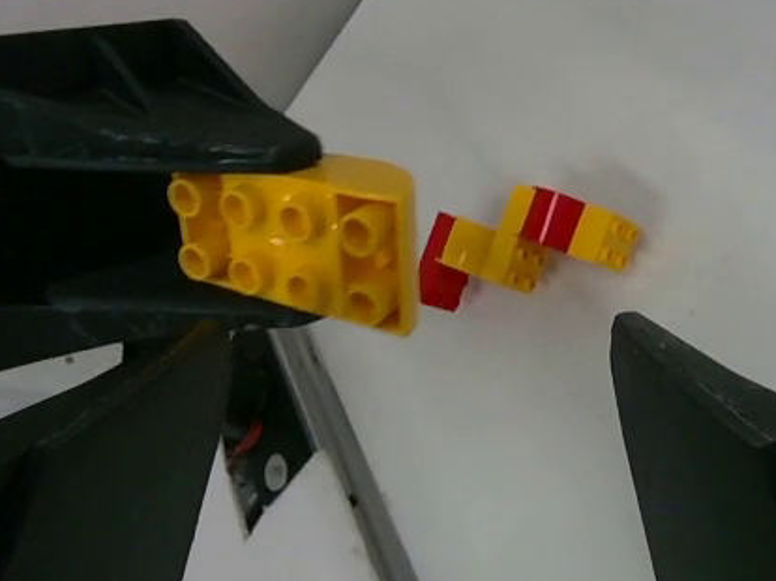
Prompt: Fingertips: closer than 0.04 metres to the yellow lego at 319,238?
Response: yep

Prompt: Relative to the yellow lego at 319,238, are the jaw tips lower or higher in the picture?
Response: lower

